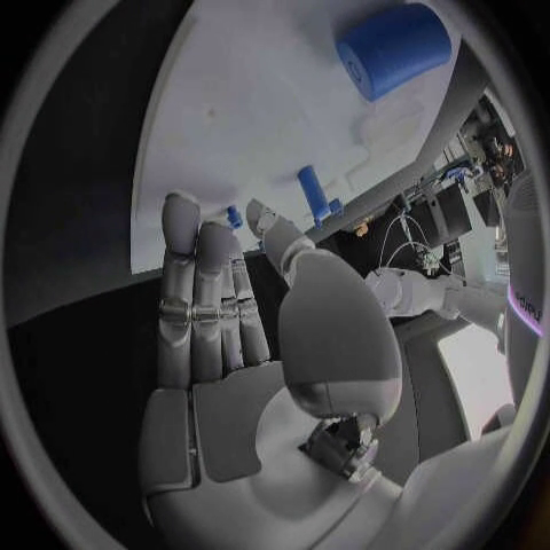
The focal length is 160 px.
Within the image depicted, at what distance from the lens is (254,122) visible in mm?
69

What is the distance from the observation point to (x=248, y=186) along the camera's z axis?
12.5 centimetres

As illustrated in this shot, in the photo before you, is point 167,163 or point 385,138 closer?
point 167,163

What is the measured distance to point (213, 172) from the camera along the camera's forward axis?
90 mm

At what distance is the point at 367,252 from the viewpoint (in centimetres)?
257.1

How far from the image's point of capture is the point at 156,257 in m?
0.151

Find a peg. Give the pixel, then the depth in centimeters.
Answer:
(311,193), 12.2 centimeters

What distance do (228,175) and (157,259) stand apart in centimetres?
12.9

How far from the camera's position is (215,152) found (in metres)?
0.076

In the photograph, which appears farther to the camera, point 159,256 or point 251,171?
point 159,256

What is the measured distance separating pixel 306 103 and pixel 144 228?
13.5 centimetres

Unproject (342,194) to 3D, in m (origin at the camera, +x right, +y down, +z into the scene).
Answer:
(0.129, -0.117, 0.249)

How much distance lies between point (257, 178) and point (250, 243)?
0.550ft

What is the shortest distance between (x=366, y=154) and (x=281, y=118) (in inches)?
5.48

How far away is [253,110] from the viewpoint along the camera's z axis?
0.061 metres

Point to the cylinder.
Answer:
(393,52)

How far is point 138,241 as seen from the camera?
0.104m

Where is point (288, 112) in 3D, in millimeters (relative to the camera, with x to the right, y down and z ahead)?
(10, -75, 71)

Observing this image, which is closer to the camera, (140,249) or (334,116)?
(334,116)
